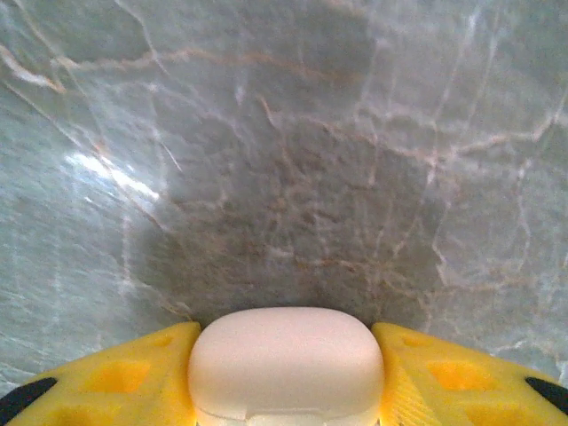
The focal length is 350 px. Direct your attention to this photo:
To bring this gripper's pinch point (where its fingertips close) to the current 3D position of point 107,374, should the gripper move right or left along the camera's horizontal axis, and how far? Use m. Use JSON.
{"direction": "left", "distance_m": 0.037}

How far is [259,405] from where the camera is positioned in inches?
2.72

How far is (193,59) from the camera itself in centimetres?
6.4

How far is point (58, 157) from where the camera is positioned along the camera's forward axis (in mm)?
72

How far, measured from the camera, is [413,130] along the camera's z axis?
0.224 ft

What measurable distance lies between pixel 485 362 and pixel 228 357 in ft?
0.171

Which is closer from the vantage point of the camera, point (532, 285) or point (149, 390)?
point (149, 390)

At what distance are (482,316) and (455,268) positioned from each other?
1.8 centimetres

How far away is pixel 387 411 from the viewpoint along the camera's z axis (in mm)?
80

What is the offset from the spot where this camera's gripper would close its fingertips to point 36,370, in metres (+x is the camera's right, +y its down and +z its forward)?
(-0.074, 0.012, 0.007)

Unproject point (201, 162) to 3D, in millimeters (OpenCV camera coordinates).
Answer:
(-18, -10, 72)

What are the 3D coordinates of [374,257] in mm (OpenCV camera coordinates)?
(20, 11, 81)

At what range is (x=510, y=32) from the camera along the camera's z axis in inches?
2.38

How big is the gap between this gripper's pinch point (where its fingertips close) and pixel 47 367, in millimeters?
71

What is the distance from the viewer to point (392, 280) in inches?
3.30

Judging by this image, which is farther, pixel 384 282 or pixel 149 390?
pixel 384 282

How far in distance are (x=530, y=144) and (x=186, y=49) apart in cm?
6.9

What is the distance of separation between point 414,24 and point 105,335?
10.4cm

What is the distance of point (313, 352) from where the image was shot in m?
0.072

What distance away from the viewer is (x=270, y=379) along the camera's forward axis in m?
0.070

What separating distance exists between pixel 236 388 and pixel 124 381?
2.4 centimetres

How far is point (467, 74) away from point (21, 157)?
3.57 inches

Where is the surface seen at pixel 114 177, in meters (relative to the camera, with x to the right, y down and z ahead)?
(-0.037, -0.007, 0.074)
